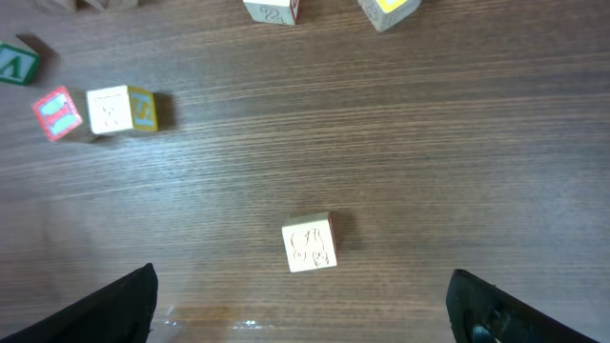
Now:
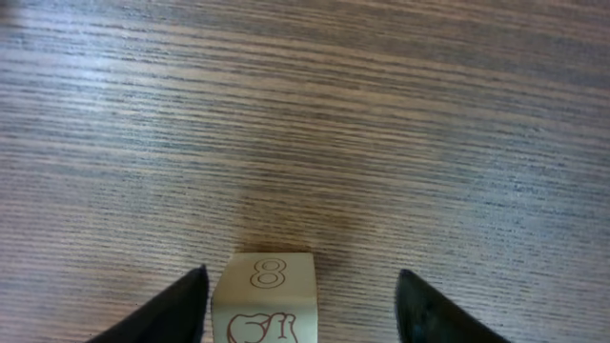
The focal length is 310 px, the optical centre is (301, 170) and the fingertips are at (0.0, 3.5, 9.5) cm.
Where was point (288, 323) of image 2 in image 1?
[317, 233]
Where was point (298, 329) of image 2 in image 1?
[322, 235]
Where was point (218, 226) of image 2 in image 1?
[280, 205]
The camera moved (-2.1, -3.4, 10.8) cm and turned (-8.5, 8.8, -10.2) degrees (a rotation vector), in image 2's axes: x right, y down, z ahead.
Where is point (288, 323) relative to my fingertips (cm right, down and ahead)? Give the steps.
Match in image 1: (317, 233)
Lens distortion: small
Without the rotation = (317, 233) rotated by (8.5, -8.8, 10.2) degrees = (262, 184)
Disparity in y = 184 - 323 = -139 px
Pixels from centre = 184 - 170 = 14 px
Depth = (focal length × move down - pixels from centre × move ahead) / disparity = (310 × (-3.4) - 14 × 10.8) / (-139) = (-1054 - 151.2) / (-139) = -1205.2 / (-139) = 8.7 cm
Right of the camera = (x - centre x) × depth / focal length = (288 - 301) × 8.7 / 310 = -0.4 cm
Down from the camera = (y - centre y) × depth / focal length = (323 - 170) × 8.7 / 310 = 4.3 cm
From the fingertips = (right, down, depth) - fingertips = (-0.4, 4.3, 8.7) - (0.0, 3.5, 9.5) = (-0.4, 0.8, -0.8) cm
Between the fingers? yes
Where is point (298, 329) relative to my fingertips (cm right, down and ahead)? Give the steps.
Match in image 1: (322, 235)
Lens distortion: small
Without the rotation = (322, 235) rotated by (8.5, -8.8, 10.2) degrees = (267, 187)
Disparity in y = 187 - 329 = -142 px
Pixels from centre = 187 - 170 = 17 px
Depth = (focal length × move down - pixels from centre × move ahead) / disparity = (310 × (-3.4) - 17 × 10.8) / (-142) = (-1054 - 183.6) / (-142) = -1237.6 / (-142) = 8.7 cm
Right of the camera = (x - centre x) × depth / focal length = (298 - 301) × 8.7 / 310 = -0.1 cm
Down from the camera = (y - centre y) × depth / focal length = (329 - 170) × 8.7 / 310 = 4.5 cm
From the fingertips = (right, down, depth) - fingertips = (-0.1, 4.5, 8.7) - (0.0, 3.5, 9.5) = (-0.1, 1.0, -0.8) cm
Between the fingers? yes
